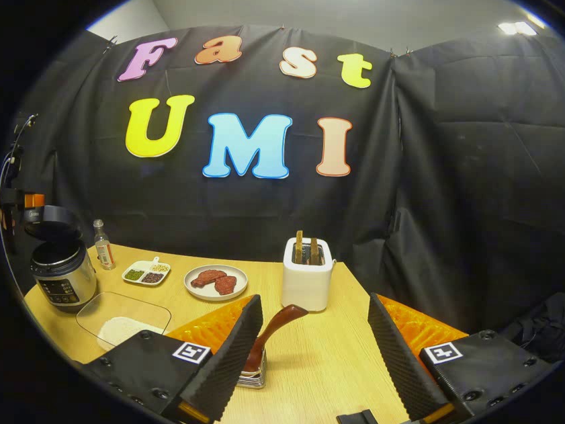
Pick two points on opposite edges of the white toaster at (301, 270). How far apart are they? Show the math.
Real size: about 11.6 cm
Edges: (283, 268), (330, 275)
Apparent size = sqrt((330 - 283)^2 + (275 - 268)^2) = 48 px
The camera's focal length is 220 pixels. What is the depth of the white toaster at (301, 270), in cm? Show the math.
Depth = focal length * real size / apparent size = 220 * 11.6 / 48 = 53.2 cm
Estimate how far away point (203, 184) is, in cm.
82.1
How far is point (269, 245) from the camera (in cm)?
95.6
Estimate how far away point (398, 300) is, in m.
0.87
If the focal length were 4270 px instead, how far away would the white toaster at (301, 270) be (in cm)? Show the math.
Depth = focal length * real size / apparent size = 4270 * 11.6 / 48 = 1031.9 cm
